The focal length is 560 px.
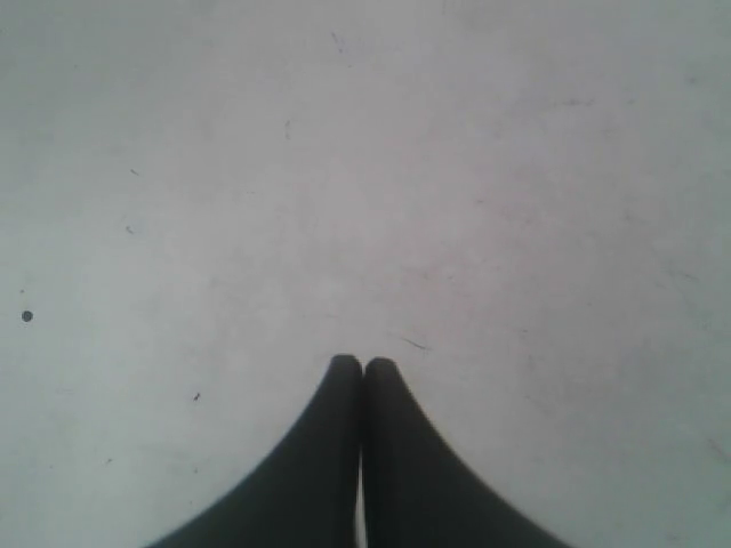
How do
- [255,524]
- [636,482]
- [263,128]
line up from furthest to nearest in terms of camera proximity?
1. [263,128]
2. [636,482]
3. [255,524]

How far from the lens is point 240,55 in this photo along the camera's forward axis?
0.704 feet

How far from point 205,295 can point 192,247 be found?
0.019 metres

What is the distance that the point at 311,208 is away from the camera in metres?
0.202

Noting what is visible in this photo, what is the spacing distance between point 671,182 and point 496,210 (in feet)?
0.183

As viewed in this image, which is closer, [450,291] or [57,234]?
[450,291]

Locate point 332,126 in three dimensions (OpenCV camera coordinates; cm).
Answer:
(-1.1, -4.5, 20.5)

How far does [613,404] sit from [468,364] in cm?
4.6

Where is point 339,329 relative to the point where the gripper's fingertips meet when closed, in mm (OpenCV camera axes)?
(-8, -5, 75)

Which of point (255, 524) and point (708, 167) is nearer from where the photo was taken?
point (255, 524)

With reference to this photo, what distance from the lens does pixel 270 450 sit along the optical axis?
0.633ft

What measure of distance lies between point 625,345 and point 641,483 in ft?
0.137

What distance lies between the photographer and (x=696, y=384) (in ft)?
0.576

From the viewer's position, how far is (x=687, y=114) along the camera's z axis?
187mm

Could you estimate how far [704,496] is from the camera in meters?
0.171

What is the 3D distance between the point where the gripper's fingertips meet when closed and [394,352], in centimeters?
7.2

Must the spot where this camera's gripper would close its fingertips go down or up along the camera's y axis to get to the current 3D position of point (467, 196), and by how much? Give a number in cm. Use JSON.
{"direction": "up", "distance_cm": 5.0}

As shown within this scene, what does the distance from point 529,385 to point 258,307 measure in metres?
0.095

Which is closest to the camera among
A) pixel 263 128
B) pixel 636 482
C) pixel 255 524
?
pixel 255 524

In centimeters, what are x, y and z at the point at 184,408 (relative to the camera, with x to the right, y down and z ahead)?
(-6.3, 5.6, 19.9)

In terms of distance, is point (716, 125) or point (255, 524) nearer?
point (255, 524)

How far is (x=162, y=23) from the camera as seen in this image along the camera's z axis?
22.2 cm

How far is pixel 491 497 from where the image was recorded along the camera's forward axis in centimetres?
7.1

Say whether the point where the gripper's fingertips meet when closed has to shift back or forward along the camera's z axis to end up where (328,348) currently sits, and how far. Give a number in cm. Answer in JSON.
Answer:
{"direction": "forward", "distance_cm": 7.4}

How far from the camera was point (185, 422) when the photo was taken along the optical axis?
0.652ft

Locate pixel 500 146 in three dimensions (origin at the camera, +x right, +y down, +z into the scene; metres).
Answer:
(0.047, -0.036, 0.195)

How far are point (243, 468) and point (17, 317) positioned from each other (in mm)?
104
